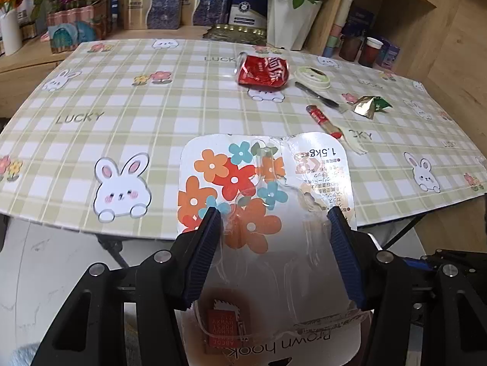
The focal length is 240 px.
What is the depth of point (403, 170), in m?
0.367
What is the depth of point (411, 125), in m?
0.509
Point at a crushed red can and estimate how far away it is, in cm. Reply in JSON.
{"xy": [266, 71], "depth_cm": 43.1}
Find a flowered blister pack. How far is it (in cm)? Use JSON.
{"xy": [273, 313], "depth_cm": 9.9}
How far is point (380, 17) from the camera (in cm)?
93.6
